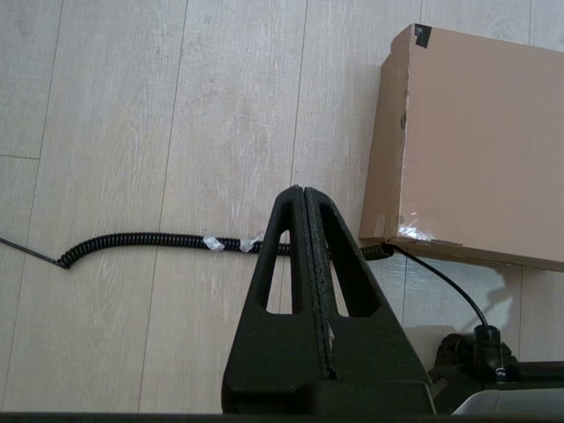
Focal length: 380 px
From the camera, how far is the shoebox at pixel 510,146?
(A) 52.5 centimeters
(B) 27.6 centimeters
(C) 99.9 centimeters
A
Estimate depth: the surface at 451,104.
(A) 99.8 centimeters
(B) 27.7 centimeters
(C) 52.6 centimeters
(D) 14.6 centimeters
C
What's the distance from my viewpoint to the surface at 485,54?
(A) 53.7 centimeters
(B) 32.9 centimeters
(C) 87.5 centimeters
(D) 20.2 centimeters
A
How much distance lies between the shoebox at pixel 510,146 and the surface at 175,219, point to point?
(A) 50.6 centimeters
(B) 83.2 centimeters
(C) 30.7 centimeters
A
